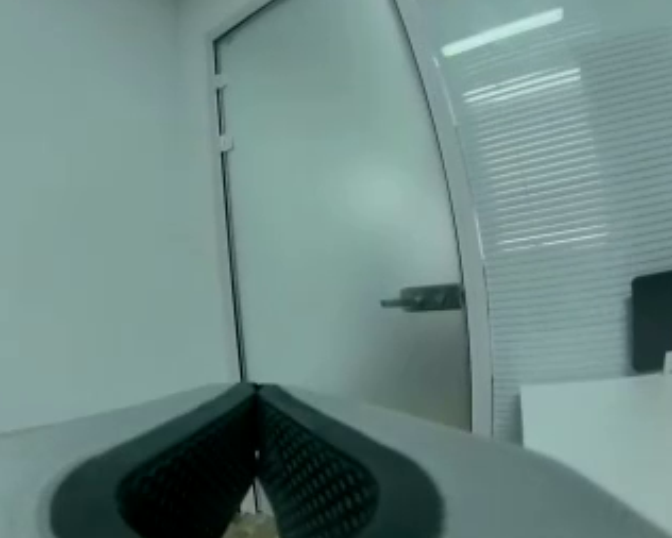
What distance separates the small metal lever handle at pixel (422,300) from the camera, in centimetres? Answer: 94.9 cm
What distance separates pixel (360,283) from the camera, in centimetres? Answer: 104.1 cm
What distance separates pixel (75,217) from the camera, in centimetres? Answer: 91.4 cm
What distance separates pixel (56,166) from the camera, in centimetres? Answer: 84.4 cm
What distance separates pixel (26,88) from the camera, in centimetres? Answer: 70.9 cm
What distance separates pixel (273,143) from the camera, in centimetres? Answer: 115.7 cm
